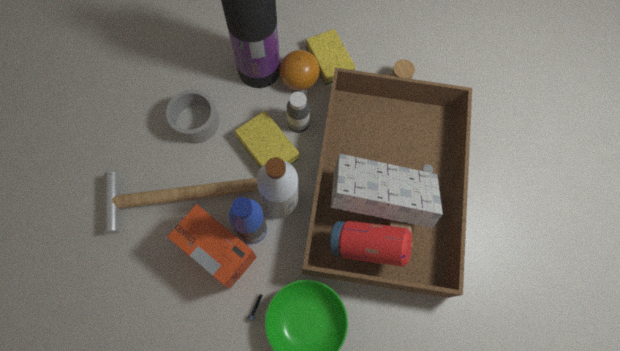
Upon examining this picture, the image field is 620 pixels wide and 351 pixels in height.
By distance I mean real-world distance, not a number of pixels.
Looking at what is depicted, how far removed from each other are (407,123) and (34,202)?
721 mm

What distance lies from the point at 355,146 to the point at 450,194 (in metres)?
0.201

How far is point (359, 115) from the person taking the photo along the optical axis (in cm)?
89.1

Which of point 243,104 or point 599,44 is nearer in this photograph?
point 243,104

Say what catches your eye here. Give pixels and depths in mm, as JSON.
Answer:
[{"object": "hammer", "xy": [161, 196], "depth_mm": 806}, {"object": "box", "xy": [386, 191], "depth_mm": 743}]

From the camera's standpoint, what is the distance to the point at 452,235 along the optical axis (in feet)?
2.608

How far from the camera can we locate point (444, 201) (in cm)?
83.8

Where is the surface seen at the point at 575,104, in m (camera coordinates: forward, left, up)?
(0.913, -0.543, 0.144)

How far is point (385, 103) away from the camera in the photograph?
0.901m

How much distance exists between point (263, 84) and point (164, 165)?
250mm

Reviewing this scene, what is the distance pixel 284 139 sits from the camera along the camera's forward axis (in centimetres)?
83.9

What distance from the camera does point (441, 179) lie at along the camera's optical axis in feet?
2.794

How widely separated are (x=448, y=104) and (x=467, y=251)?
11.46 inches

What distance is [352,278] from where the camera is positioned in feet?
2.436

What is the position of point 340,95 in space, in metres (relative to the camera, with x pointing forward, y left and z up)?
(0.905, -0.062, 0.162)

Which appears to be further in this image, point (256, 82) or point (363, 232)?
point (256, 82)

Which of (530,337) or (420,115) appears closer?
(530,337)

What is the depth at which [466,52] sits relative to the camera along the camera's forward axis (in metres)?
0.948
